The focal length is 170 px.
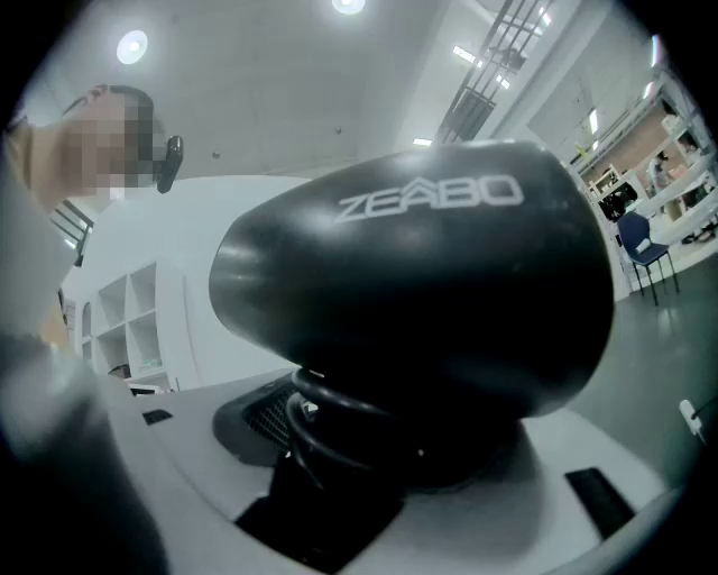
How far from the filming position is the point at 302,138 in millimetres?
3070

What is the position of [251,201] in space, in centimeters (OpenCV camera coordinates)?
(-90.5, -70.8, 121.0)

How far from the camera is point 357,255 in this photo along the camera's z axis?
0.055m

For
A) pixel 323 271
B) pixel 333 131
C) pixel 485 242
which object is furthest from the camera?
pixel 333 131

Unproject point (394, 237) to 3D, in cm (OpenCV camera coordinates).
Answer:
(1.1, -1.5, 5.1)

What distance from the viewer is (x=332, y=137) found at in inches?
128.85

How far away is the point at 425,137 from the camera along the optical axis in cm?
319.2

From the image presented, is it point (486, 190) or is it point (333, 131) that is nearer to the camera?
point (486, 190)

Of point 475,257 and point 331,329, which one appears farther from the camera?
point 331,329

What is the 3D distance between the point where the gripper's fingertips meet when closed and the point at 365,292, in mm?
74

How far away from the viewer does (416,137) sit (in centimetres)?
322.4

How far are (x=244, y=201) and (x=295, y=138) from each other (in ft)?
10.407

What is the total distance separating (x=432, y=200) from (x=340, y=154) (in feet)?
16.207

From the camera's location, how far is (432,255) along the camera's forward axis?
45 mm

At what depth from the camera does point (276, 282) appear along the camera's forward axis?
7.0 cm

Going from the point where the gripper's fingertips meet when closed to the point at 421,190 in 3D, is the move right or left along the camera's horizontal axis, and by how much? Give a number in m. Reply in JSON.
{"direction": "right", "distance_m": 0.028}

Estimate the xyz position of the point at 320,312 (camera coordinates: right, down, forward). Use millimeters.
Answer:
(-14, 10, 62)

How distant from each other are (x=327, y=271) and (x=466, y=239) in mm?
46

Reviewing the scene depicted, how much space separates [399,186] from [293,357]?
88 mm

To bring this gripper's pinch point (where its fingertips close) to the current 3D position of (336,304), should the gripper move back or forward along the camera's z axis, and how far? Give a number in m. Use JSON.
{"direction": "back", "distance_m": 0.048}

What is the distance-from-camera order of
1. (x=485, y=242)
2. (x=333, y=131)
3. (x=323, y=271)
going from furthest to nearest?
(x=333, y=131) > (x=323, y=271) > (x=485, y=242)

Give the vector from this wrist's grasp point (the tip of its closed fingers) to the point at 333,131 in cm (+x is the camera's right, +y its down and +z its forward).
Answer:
(-58.6, -365.9, 305.5)

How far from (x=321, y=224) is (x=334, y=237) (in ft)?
0.034

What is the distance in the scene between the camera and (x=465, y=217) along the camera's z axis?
4.3cm

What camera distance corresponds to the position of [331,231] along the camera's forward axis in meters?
0.062

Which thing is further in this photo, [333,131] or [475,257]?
[333,131]

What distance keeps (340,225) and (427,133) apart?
499.8 cm
